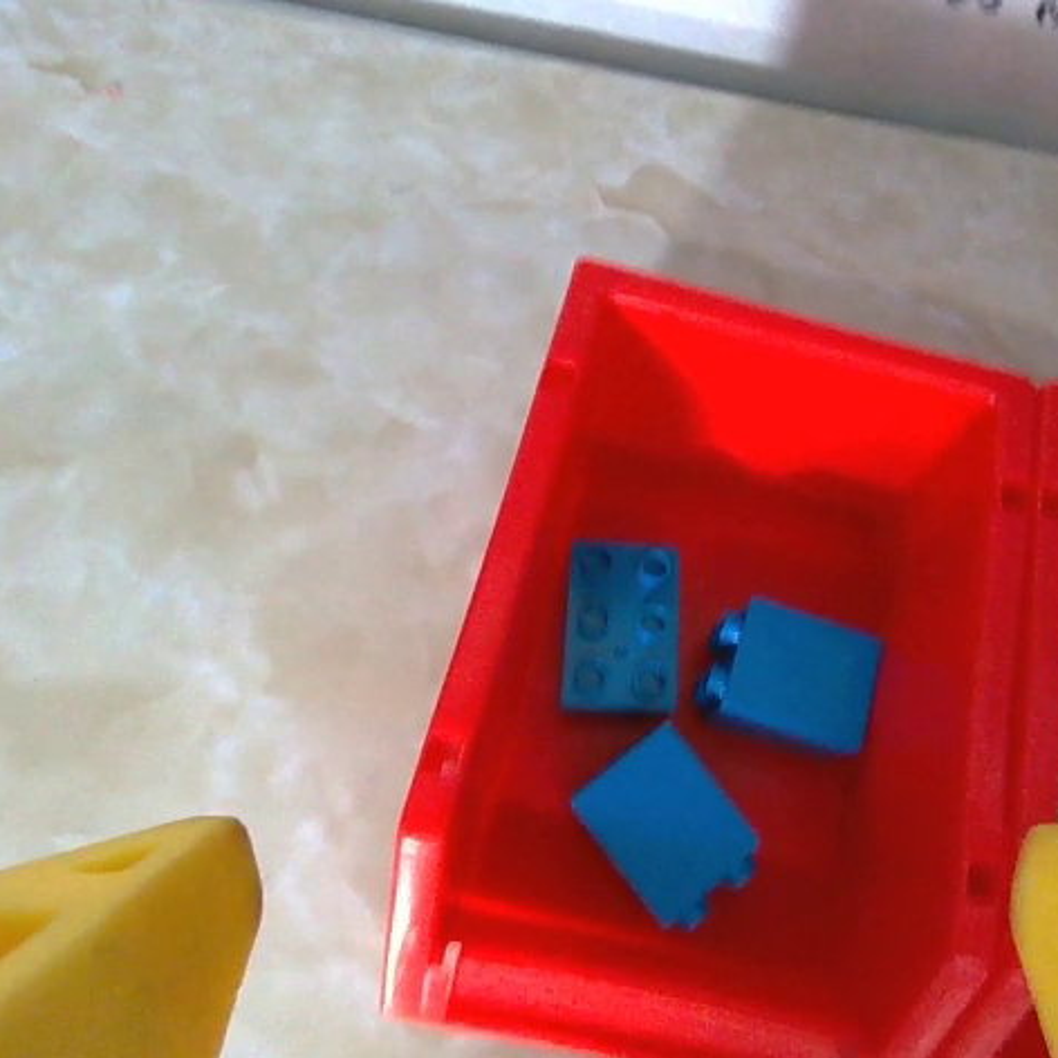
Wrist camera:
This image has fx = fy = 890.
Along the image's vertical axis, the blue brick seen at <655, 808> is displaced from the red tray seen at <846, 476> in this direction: down.
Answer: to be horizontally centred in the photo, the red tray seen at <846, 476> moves left.
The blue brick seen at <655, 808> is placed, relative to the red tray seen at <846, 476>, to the left in this shot.
